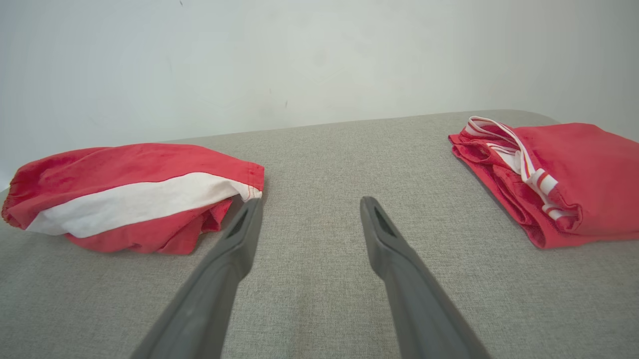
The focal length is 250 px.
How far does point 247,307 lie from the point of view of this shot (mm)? approximately 181 millimeters
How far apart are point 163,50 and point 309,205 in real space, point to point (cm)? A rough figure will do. approximately 60 centimeters
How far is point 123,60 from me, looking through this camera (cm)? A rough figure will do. approximately 58 centimeters
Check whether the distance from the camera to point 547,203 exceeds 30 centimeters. no
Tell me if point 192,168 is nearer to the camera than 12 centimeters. no
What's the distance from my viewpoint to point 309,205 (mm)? approximately 252 millimeters
